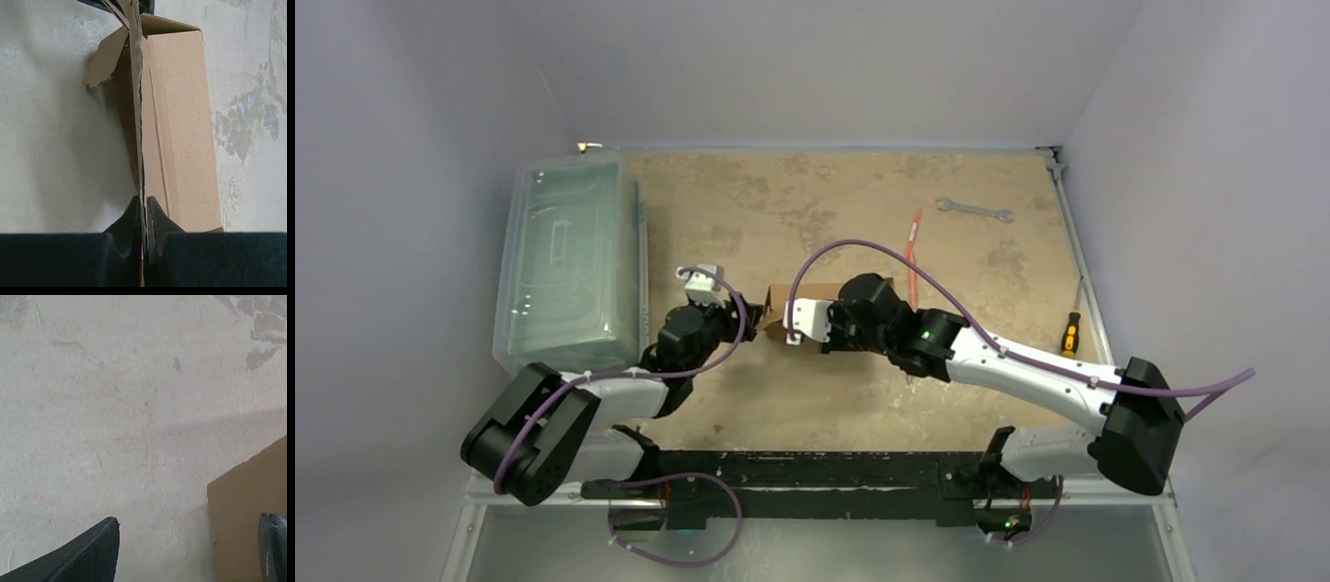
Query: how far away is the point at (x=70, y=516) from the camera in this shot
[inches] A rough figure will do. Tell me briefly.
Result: Approximately 8 inches.
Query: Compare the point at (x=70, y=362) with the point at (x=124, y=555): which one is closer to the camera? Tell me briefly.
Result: The point at (x=124, y=555), it seems.
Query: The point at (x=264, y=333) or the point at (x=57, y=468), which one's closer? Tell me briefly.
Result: The nearer one is the point at (x=57, y=468).
